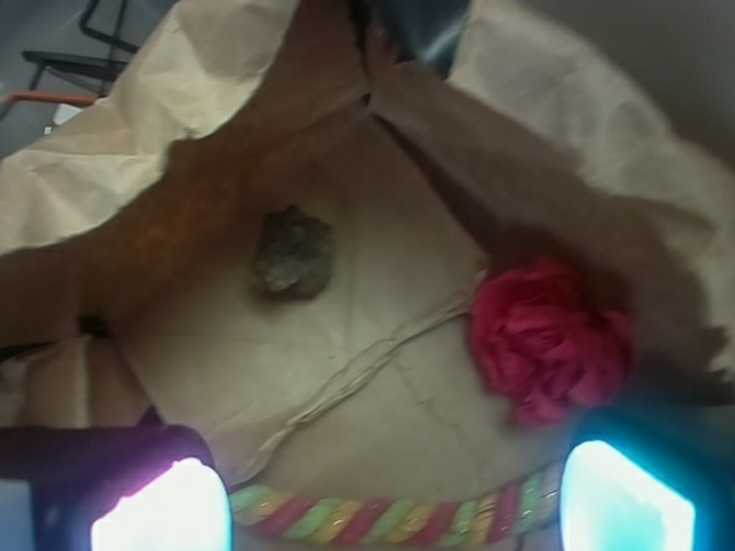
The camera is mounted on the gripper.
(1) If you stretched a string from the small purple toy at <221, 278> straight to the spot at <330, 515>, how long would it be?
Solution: I can't find the small purple toy in this picture.
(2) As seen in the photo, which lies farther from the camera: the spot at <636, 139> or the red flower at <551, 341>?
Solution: the red flower at <551, 341>
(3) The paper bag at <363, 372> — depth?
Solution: 206 mm
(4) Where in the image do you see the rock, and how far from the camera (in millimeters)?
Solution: <293, 250>, 189 mm
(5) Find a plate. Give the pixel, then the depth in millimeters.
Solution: I don't see any plate in this image.
